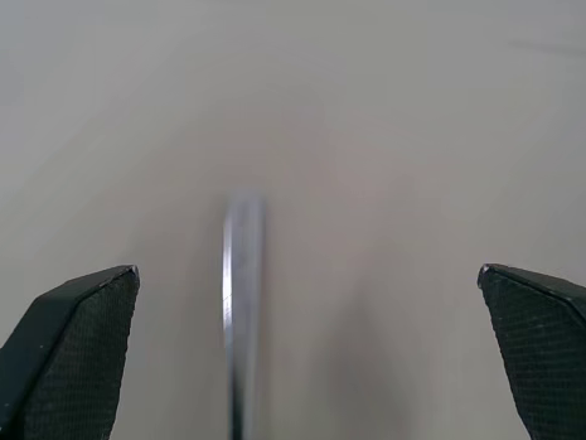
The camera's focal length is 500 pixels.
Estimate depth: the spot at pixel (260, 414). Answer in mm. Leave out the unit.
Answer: 127
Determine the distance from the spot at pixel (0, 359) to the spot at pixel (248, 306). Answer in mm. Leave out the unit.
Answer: 94
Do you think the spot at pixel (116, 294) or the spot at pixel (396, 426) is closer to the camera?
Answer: spot at pixel (116, 294)
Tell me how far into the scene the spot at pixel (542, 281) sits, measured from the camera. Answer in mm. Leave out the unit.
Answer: 86
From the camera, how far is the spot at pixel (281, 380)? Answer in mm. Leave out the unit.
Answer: 135
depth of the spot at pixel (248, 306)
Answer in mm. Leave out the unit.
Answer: 152
